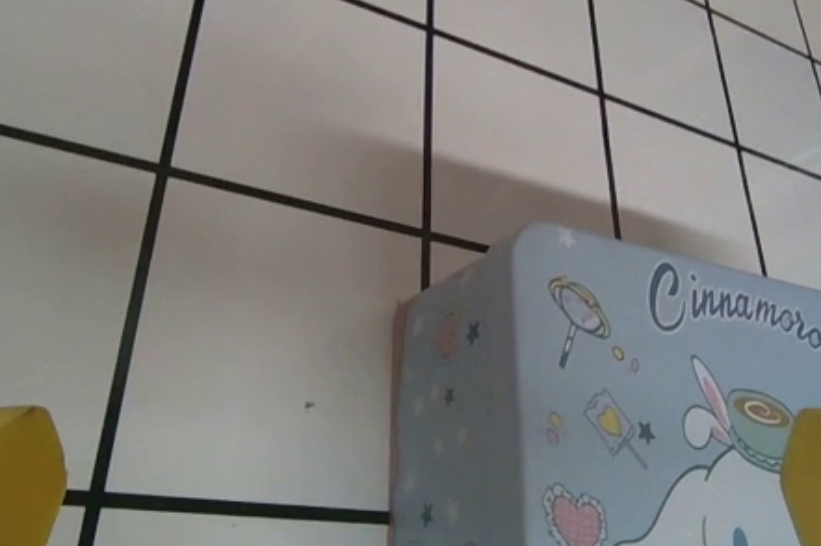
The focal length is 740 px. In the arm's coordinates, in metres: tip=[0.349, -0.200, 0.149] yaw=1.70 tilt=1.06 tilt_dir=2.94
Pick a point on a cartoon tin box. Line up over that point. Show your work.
Cartoon tin box: pixel (639, 452)
Where the gripper would land: (159, 515)
Offset right in the image: about 0.104 m
Offset up in the image: about 0.015 m
Image right, in the arm's axes = (cos(yaw), sin(yaw)) = (cos(1.70), sin(1.70)) = (-0.129, 0.992)
Image up, in the arm's axes = (-sin(yaw), cos(yaw)) = (-0.992, -0.129)
Move = offset right * image right + offset up * image up = 0.104 * (-0.129, 0.992) + 0.015 * (-0.992, -0.129) = (-0.028, 0.101) m
Target = tip + move = (0.349, -0.200) + (-0.028, 0.101) = (0.321, -0.099) m
Distance to move = sqrt((-0.028)^2 + 0.101^2) = 0.105 m
Already lined up (within 0.02 m)? 0.105 >= 0.02, so no
